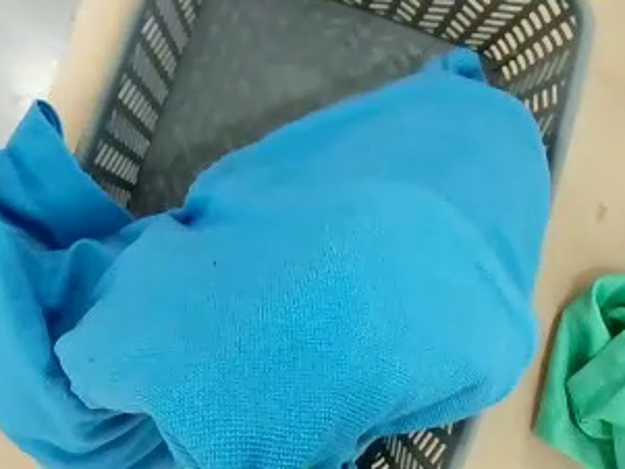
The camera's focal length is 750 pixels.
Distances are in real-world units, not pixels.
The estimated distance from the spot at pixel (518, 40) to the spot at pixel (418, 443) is nine inches.
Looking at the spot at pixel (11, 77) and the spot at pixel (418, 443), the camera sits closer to the spot at pixel (418, 443).
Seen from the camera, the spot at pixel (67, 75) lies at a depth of eighteen inches.
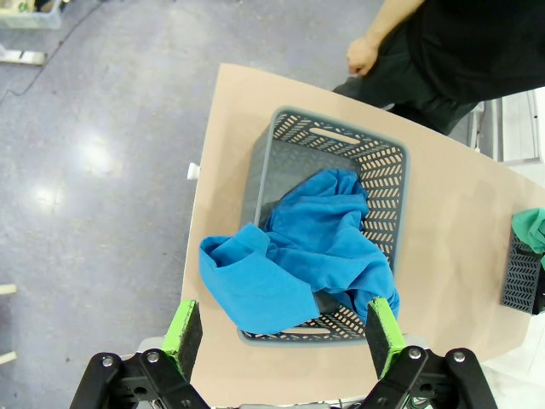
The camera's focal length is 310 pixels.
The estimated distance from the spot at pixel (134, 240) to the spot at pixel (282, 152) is thirty-eight inches.
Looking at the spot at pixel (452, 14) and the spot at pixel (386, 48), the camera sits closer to the spot at pixel (452, 14).
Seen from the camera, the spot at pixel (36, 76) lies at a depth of forty-two inches.
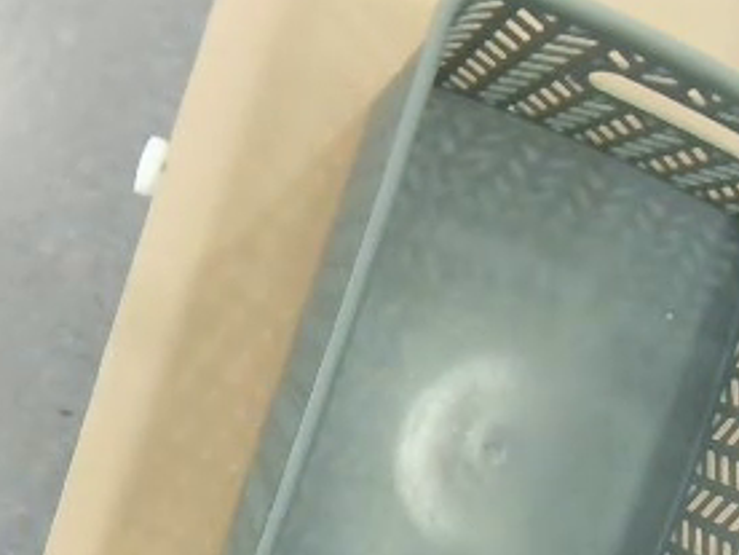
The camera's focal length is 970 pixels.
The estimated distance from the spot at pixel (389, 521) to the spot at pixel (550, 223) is six inches.
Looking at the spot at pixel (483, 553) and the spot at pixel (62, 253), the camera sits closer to the spot at pixel (483, 553).
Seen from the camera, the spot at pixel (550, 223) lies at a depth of seventeen inches.
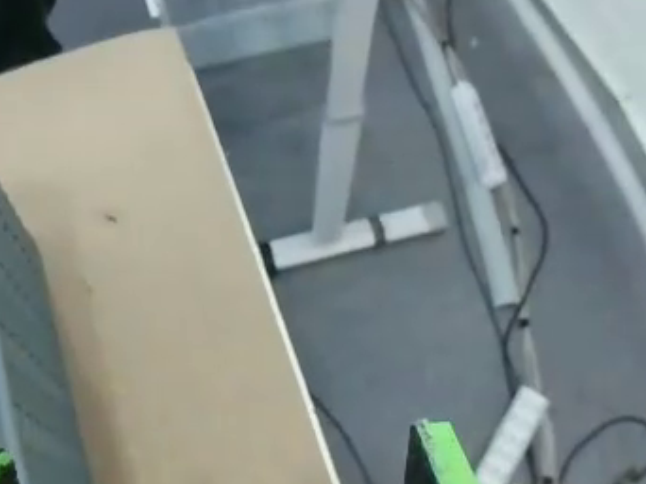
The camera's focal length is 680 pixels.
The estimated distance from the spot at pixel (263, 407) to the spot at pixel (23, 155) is nine inches.
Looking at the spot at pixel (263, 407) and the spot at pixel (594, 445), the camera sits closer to the spot at pixel (263, 407).
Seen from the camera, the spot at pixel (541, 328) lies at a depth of fifty-two inches.
